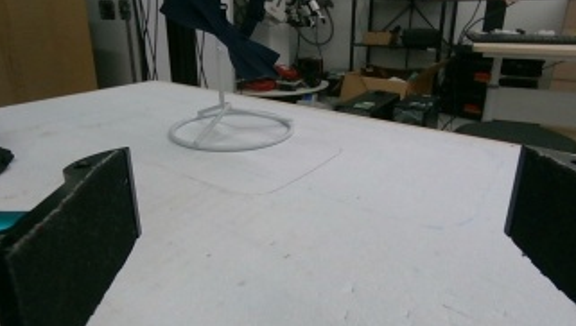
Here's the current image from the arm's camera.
I want to know how far the surface at x=345, y=88 is from the camera. Around 9.3 feet
In terms of depth, which comes first from the camera: the surface at x=564, y=110 or the surface at x=553, y=144? The surface at x=553, y=144
Depth-wise, the surface at x=433, y=301 or the surface at x=506, y=113: which comes first? The surface at x=433, y=301
What's the z-distance of the surface at x=244, y=188 from the camera? Around 1.0 feet
